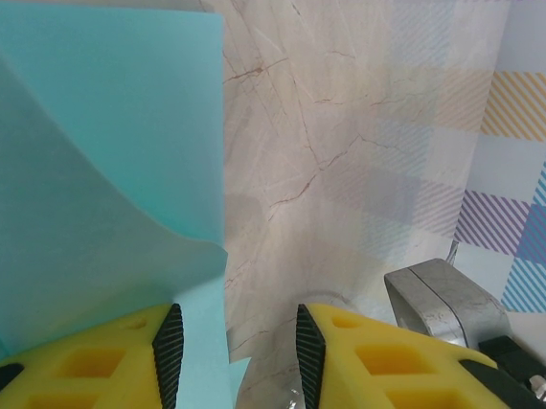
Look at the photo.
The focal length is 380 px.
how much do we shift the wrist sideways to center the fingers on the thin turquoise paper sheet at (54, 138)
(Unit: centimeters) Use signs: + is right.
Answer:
-3.2
